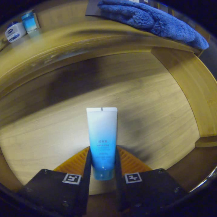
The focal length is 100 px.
- width of the blue-and-white squeeze tube seen at <102, 135> in inches? Answer in JSON.
- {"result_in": 1.4}
- Can you tell how far the blue-and-white squeeze tube seen at <102, 135> is from the camera in inches? Answer in JSON.
- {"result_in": 4.8}
